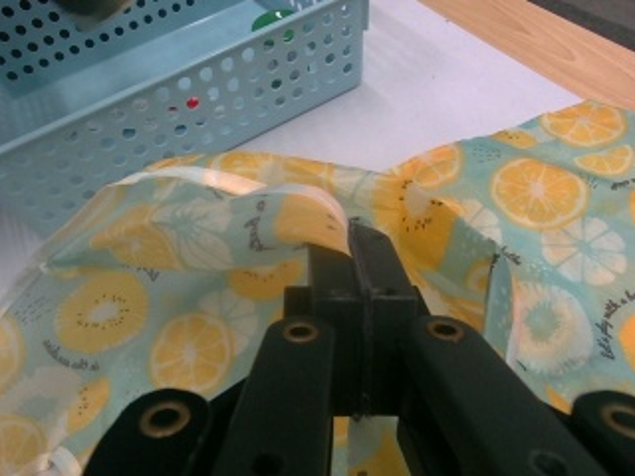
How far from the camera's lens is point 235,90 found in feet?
0.933

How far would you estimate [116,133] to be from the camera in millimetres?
260

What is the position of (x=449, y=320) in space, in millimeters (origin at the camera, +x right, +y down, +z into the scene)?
(23, 15, 77)

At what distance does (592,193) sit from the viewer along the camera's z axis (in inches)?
10.07

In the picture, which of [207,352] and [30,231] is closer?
[207,352]

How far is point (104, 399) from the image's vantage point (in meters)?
0.224

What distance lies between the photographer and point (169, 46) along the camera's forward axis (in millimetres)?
408

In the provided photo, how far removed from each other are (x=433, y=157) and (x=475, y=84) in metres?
0.093

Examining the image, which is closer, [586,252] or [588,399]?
[588,399]

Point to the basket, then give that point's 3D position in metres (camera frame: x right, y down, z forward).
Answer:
(133, 90), at (-0.106, -0.085, 0.244)

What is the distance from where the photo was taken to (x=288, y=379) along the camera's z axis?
0.062 meters

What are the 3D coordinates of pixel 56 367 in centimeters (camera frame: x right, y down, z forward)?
(-13.4, 6.7, 21.7)

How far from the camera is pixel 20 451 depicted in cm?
20.7

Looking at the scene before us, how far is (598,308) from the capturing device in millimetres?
223

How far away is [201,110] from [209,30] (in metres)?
0.183

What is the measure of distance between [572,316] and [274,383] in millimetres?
212

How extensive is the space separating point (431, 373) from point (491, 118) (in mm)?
290

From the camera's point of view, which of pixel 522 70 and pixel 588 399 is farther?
pixel 522 70
